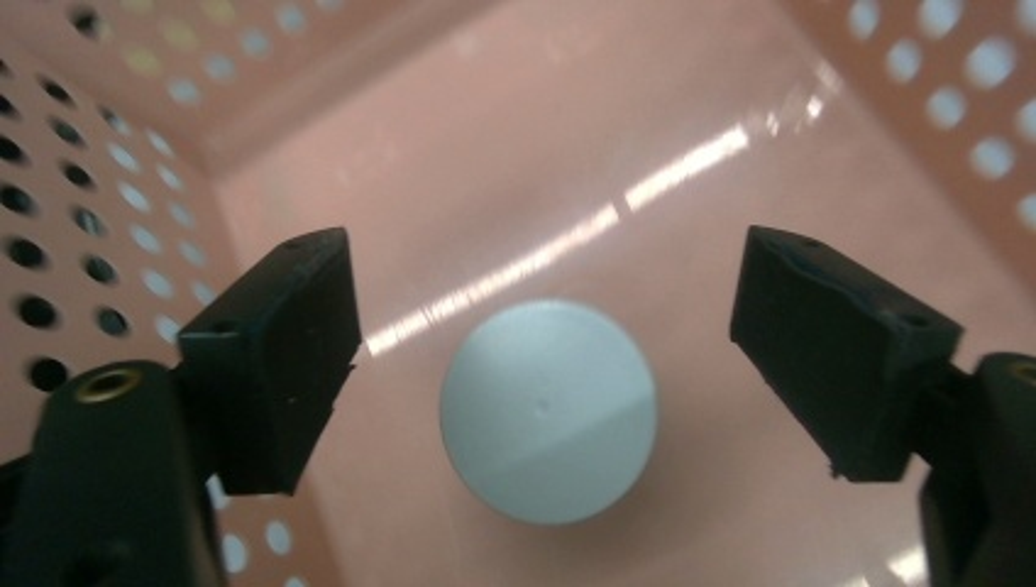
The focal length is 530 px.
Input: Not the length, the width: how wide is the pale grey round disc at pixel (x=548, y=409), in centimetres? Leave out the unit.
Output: 3.9
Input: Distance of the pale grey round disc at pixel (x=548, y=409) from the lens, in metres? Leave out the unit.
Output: 0.095
